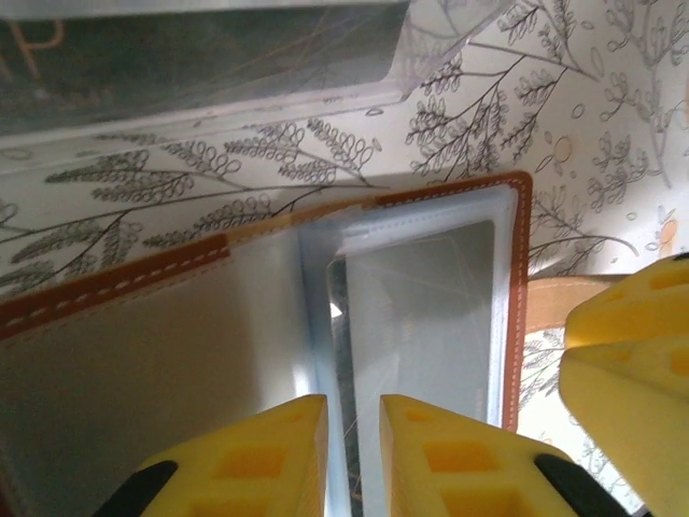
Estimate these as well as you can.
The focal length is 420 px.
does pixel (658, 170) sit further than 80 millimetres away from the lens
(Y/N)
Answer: Y.
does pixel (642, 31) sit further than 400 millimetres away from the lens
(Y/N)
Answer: N.
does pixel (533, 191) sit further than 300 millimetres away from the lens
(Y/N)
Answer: N.
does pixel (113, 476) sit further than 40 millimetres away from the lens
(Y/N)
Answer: Y.
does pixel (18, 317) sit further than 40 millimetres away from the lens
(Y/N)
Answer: Y.
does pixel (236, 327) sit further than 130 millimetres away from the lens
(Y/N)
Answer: N.
